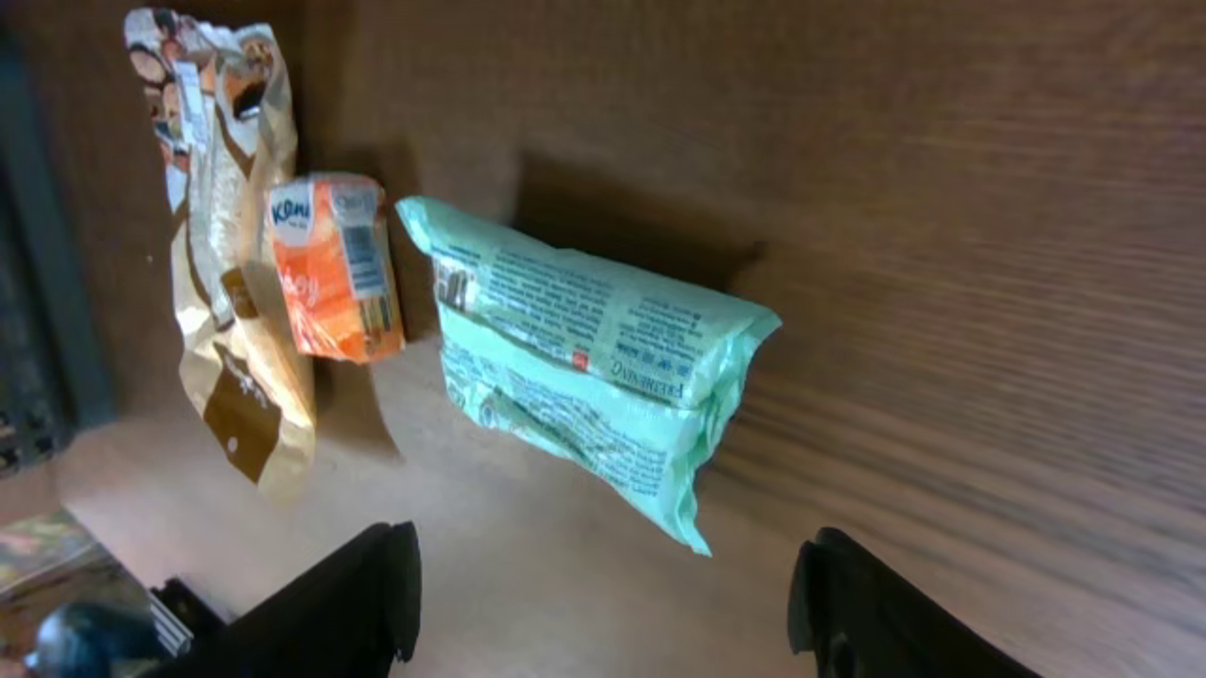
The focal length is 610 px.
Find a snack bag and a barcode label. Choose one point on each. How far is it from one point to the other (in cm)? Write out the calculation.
Snack bag: pixel (325, 215), depth ≈ 23.8 cm
Barcode label: pixel (366, 272), depth ≈ 24.6 cm
Gap in the image plane ≈ 2.5 cm
Depth gap = 24.6 − 23.8 = 0.8 cm
Distance = √(gap in the image plane² + depth gap²) = √(2.5² + 0.8²) = 2.6 cm
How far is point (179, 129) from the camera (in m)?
0.326
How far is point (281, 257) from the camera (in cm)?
25.4
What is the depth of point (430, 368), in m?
0.264
